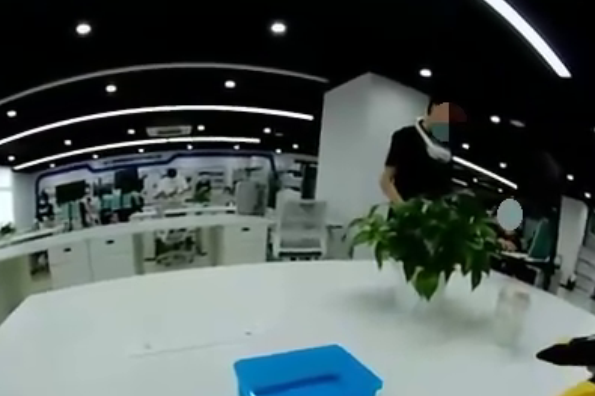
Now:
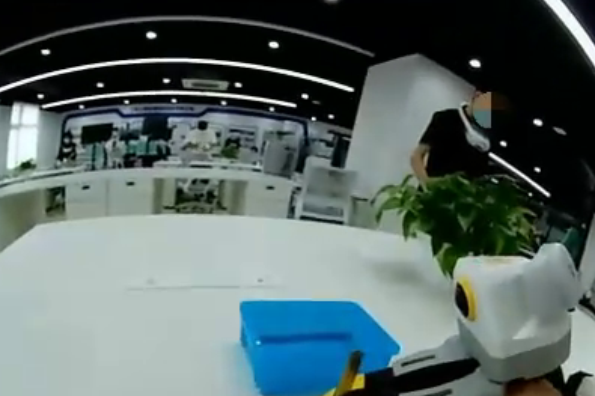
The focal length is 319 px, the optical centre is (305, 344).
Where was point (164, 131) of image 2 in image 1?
[136, 182]
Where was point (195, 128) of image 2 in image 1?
[165, 176]
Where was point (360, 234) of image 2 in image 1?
[338, 268]
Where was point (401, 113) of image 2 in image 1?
[362, 135]
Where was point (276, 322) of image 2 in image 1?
[269, 375]
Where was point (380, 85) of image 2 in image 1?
[338, 108]
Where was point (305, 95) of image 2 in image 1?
[267, 129]
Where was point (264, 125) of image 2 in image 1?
[231, 164]
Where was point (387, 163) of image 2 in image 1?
[357, 184]
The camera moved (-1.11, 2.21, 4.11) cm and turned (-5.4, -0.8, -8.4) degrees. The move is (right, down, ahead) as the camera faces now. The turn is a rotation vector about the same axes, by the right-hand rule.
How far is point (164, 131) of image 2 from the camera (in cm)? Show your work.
Match in image 1: (136, 182)
Lens distortion: too large to triangulate
Depth by eye ≈ 376.0 cm
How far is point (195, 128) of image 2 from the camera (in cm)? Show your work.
Match in image 1: (165, 176)
Lens distortion: too large to triangulate
Depth by eye ≈ 400.7 cm
